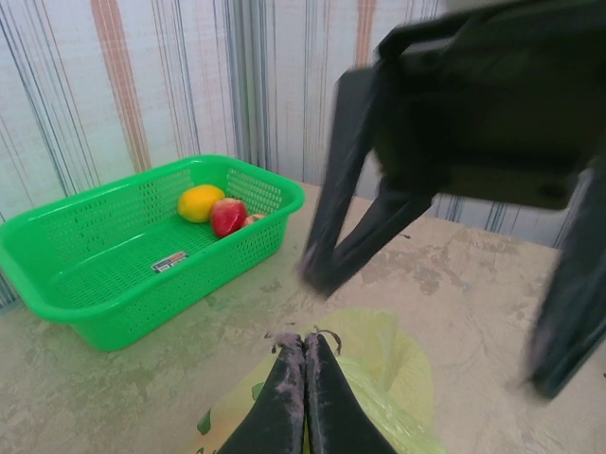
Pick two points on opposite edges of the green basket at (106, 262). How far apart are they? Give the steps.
Real span ≈ 35.7 cm
Edge pixels: (23, 298), (304, 197)
Span in the image = √((304 − 23)² + (298 − 197)²) = 299 px
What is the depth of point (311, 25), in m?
0.706
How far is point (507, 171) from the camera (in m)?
0.139
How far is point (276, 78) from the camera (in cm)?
79.3
